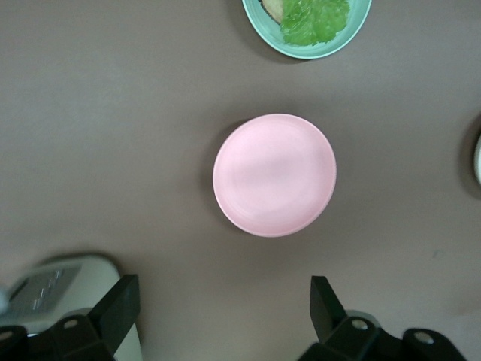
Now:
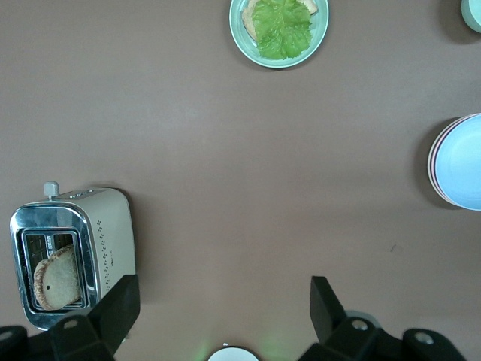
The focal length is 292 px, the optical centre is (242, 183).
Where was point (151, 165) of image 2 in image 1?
[141, 213]
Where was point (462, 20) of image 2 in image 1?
out of view
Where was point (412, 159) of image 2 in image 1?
[455, 155]
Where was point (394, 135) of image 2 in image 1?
[439, 130]
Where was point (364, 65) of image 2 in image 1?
[408, 47]
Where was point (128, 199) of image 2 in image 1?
[113, 265]
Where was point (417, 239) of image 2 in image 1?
[458, 239]
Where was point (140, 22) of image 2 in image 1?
out of view
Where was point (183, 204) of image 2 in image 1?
[194, 255]
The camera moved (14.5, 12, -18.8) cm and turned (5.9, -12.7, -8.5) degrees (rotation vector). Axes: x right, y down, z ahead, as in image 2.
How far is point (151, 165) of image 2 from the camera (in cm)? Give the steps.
In image 1: (141, 213)
Lens distortion: small
Corrected for the turn = (141, 213) rotated by (-5.9, 12.7, 8.5) degrees = (203, 231)
Disparity in y = 231 - 165 = 66 px
Pixels from centre = 231 - 183 = 48 px
Depth = (focal length × move down - pixels from centre × move ahead) / disparity = (292 × 12 - 48 × (-18.8)) / 66 = (3504 - (-902.4)) / 66 = 4406.4 / 66 = 66.8 cm
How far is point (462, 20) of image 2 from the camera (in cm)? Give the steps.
In image 1: out of view, so can't triangulate
Depth ≈ 58.8 cm
